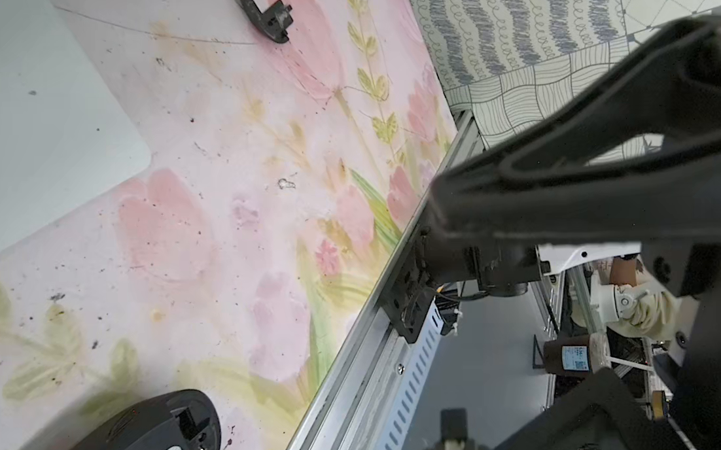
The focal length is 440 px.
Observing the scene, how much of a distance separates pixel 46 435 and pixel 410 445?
1.039 feet

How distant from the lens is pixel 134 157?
277mm

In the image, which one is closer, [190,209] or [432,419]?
[190,209]

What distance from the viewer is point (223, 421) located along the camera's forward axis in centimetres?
30.9

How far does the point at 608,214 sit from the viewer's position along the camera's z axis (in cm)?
6.5

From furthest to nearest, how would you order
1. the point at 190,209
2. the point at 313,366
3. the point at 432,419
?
1. the point at 432,419
2. the point at 313,366
3. the point at 190,209

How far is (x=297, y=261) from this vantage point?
1.236 ft

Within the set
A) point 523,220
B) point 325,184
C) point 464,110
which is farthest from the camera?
point 464,110

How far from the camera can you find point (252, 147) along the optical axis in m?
0.356

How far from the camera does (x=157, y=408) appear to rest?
0.808 ft

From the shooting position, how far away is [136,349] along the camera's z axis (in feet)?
0.902

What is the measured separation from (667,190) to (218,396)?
0.989ft

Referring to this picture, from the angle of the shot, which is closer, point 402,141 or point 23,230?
point 23,230

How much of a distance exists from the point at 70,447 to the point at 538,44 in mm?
655

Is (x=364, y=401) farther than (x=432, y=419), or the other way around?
(x=432, y=419)

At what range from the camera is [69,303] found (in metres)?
0.255

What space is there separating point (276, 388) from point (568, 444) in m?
0.249

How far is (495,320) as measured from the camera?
0.688 m

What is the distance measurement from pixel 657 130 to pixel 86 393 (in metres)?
0.278

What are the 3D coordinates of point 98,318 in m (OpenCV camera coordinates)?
(-0.131, 0.046, 0.263)

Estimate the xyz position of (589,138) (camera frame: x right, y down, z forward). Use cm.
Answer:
(4.9, -1.8, 8.7)

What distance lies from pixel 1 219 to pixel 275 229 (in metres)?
0.161

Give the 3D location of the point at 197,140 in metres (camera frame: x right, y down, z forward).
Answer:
(-0.103, -0.052, 0.322)
